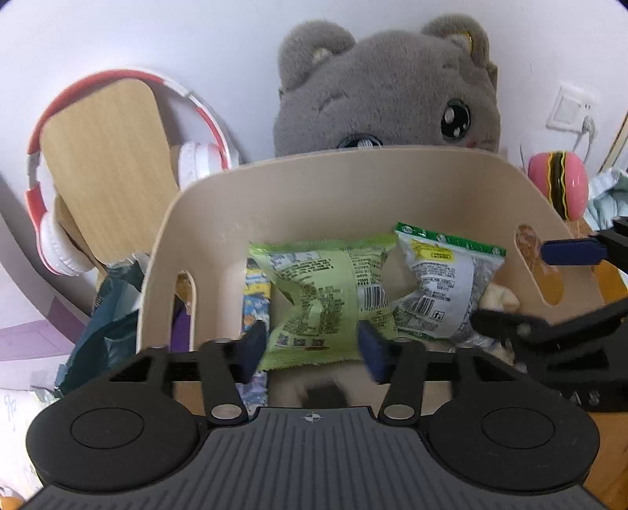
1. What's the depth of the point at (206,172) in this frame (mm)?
228 mm
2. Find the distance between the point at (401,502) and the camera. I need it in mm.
36 mm
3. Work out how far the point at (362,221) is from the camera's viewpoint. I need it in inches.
10.5 in
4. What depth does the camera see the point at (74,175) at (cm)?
20.7 cm
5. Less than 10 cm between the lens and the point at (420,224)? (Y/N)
N
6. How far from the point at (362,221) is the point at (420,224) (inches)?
2.4 in
